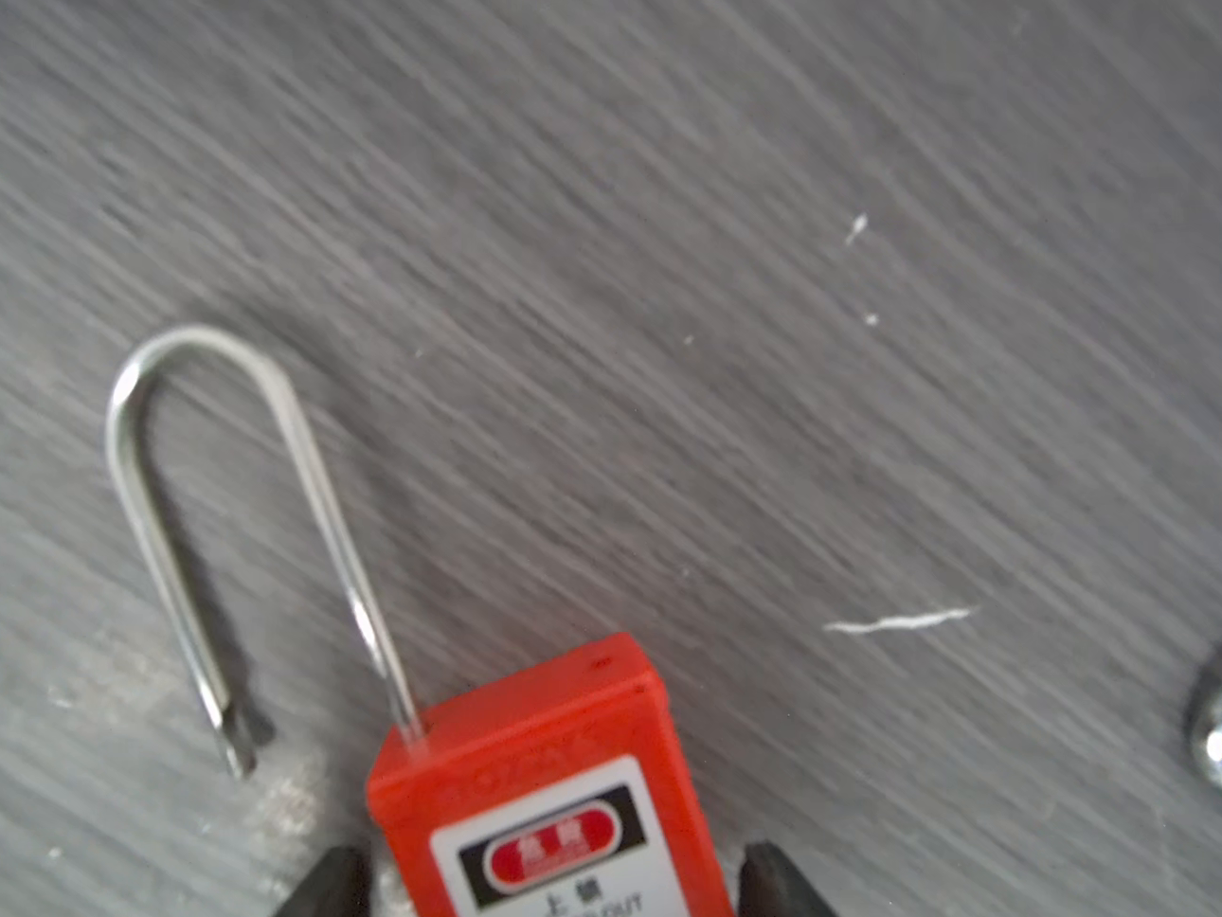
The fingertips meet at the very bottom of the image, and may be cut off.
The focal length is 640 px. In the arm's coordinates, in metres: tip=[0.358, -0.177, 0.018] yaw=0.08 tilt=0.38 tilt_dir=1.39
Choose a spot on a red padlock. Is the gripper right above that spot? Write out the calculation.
Red padlock: at (537, 815)
Going straight down, the gripper lands at: (540, 890)
Offset right in the picture ≈ -0.002 m
Offset up in the picture ≈ 0.019 m
Picture right, in the arm's axes = (cos(yaw), sin(yaw)) = (cos(0.08), sin(0.08)) = (0.997, 0.080)
Picture up, in the arm's axes = (-sin(yaw), cos(yaw)) = (-0.080, 0.997)
Move = offset right × picture right + offset up × picture up = -0.002 × (0.997, 0.080) + 0.019 × (-0.080, 0.997) = (-0.004, 0.019) m
New position = tip + move = (0.358, -0.177) + (-0.004, 0.019) = (0.354, -0.158) m
Length of the move = √((-0.004)² + 0.019²) = 0.019 m
Lined up (within 0.02 m)? 0.019 < 0.02, so yes
